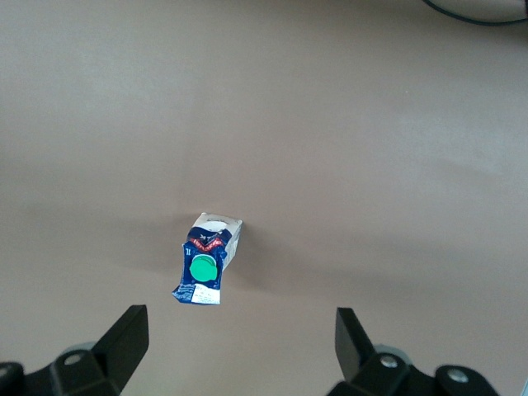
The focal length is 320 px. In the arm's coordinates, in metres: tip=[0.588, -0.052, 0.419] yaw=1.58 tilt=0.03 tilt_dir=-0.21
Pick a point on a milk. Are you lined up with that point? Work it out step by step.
Milk: at (205, 262)
Spot straight below the gripper: (259, 199)
Offset right in the picture ≈ -0.063 m
Offset up in the picture ≈ -0.051 m
Picture right, in the arm's axes = (cos(yaw), sin(yaw)) = (cos(1.58), sin(1.58)) = (-0.009, 1.000)
Picture up, in the arm's axes = (-sin(yaw), cos(yaw)) = (-1.000, -0.009)
Move = offset right × picture right + offset up × picture up = -0.063 × (-0.009, 1.000) + (-0.051) × (-1.000, -0.009) = (0.052, -0.063) m
Goal = tip + move = (0.588, -0.052) + (0.052, -0.063) = (0.640, -0.115) m
Length of the move = √(0.052² + (-0.063)²) = 0.082 m
Lined up (within 0.02 m)? 0.082 ≥ 0.02, so no
